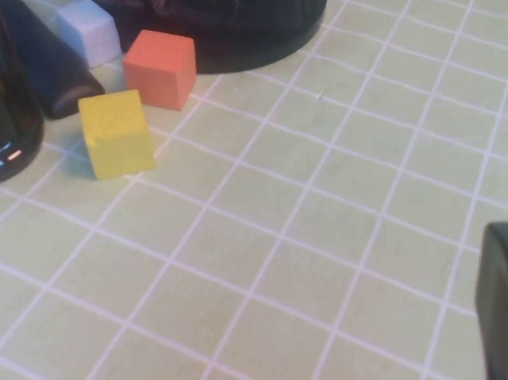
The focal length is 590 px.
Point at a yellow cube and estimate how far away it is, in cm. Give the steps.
Location: (117, 137)
Edges: (107, 95), (125, 173)
Apparent size = sqrt((125 - 107)^2 + (173 - 95)^2) = 80 px
True size: about 4.9 cm
Depth = focal length * true size / apparent size = 590 * 4.9 / 80 = 36.1 cm
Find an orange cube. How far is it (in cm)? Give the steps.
Location: (160, 60)
Edges: (123, 62), (196, 76)
Apparent size = sqrt((196 - 123)^2 + (76 - 62)^2) = 74 px
True size: about 5.2 cm
Depth = focal length * true size / apparent size = 590 * 5.2 / 74 = 41.5 cm
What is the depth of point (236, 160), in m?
0.38
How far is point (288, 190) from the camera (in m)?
0.36
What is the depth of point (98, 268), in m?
0.32
